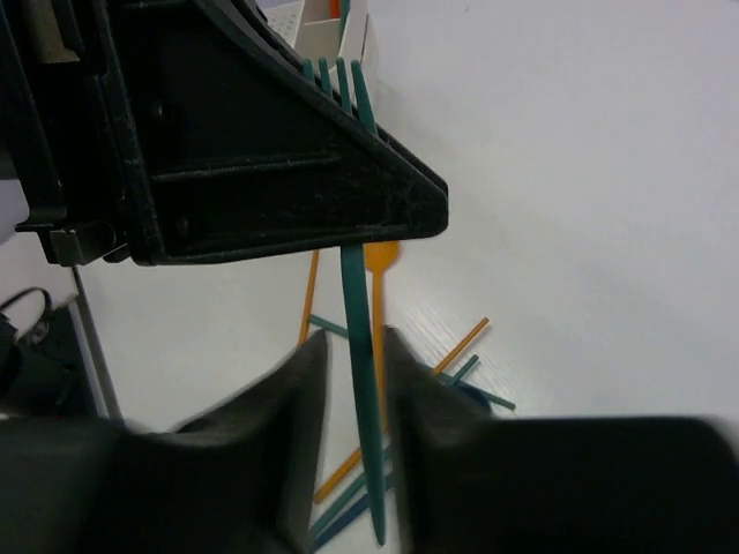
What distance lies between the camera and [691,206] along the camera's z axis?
0.35 meters

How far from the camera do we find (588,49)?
1.488ft

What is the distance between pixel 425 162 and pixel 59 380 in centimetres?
41.5

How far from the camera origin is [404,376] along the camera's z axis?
0.10 m

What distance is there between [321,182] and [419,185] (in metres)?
0.03

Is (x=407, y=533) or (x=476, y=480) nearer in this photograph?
(x=476, y=480)

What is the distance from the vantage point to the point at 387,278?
1.311 feet

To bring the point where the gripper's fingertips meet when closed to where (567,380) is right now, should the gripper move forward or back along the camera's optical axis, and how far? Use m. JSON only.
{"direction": "forward", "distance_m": 0.169}

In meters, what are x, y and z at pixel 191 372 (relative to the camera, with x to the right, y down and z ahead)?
(-0.167, 0.085, 0.419)

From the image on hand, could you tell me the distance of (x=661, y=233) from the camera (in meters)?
0.34

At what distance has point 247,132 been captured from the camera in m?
0.12

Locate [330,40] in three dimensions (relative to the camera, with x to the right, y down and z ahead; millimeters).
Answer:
(-35, -205, 387)

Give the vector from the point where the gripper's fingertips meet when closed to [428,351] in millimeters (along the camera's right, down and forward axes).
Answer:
(50, 36, 209)

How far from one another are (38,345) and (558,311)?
52.1 centimetres

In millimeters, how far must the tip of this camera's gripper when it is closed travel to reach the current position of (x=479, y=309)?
230

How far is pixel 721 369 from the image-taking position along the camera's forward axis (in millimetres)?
292

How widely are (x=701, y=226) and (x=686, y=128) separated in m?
0.10

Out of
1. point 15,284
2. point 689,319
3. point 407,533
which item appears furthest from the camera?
point 15,284

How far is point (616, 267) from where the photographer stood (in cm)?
34.4

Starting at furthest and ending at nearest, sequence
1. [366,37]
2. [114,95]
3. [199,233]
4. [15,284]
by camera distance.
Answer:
[15,284]
[366,37]
[199,233]
[114,95]

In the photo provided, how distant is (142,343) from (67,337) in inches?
3.83

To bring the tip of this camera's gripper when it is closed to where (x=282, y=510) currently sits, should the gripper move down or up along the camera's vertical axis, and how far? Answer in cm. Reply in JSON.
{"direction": "down", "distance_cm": 1.7}

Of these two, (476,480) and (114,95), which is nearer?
(476,480)

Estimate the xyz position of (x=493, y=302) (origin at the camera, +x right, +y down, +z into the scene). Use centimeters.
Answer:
(9.6, 1.8, 36.0)

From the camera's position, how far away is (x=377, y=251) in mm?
406

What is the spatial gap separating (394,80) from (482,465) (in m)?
0.54

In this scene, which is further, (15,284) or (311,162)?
(15,284)
